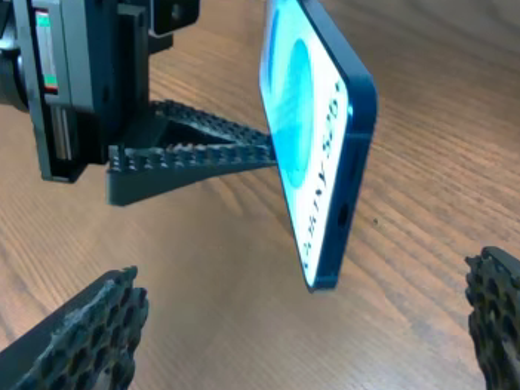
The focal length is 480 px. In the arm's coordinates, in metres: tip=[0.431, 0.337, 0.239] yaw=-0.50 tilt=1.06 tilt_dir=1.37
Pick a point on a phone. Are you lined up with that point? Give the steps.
Phone: pixel (317, 88)
Going straight down, the gripper lands at: (481, 380)
Error right in the image ~ -0.001 m
Error up in the image ~ 0.067 m
Image right, in the arm's axes = (cos(yaw), sin(yaw)) = (cos(-0.50), sin(-0.50)) = (0.878, -0.479)
Image up, in the arm's axes = (-sin(yaw), cos(yaw)) = (0.479, 0.878)
Move = error right * image right + error up * image up = -0.001 * (0.878, -0.479) + 0.067 * (0.479, 0.878) = (0.031, 0.059) m
Goal = tip + move = (0.431, 0.337) + (0.031, 0.059) = (0.462, 0.396) m
Length of the move = sqrt(0.031**2 + 0.059**2) = 0.067 m
Lined up (within 0.02 m)? 0.067 >= 0.02, so no
